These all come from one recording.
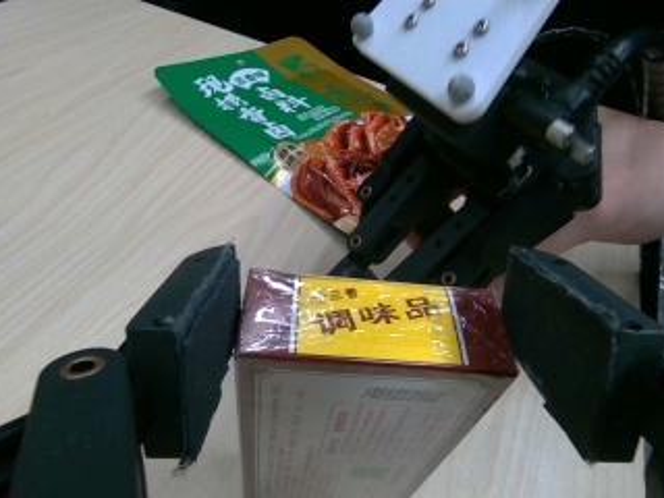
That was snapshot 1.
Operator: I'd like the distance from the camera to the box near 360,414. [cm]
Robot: 9.3 centimeters
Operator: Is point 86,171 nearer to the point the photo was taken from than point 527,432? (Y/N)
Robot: N
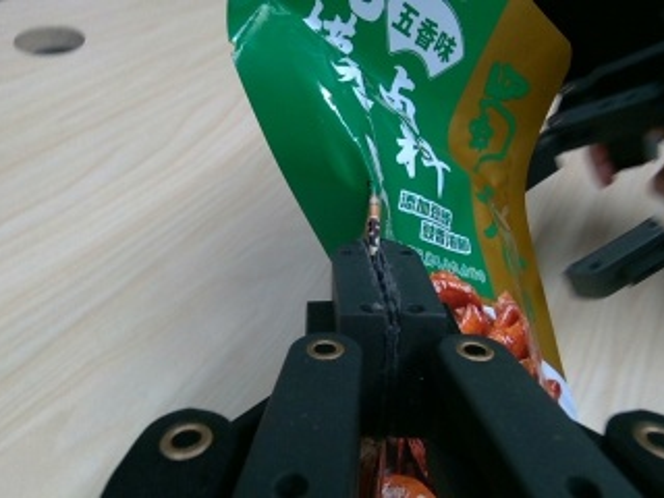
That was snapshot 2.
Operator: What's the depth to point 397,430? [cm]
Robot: 8.4 centimeters
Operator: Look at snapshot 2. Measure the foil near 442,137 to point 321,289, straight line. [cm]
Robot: 10.2 centimeters
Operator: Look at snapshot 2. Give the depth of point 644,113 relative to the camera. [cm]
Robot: 20.6 centimeters
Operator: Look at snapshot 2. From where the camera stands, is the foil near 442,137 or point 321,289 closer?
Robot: the foil near 442,137
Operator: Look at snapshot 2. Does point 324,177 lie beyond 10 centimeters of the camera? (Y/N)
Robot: Y
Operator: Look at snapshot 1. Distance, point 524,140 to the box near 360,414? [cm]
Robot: 10.3 centimeters
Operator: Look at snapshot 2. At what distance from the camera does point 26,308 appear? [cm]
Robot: 20.6 centimeters
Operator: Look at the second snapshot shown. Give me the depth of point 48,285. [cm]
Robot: 21.5 centimeters
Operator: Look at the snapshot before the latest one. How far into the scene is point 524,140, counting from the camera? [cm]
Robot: 14.5 centimeters
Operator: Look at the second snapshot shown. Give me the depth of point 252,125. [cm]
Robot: 31.8 centimeters
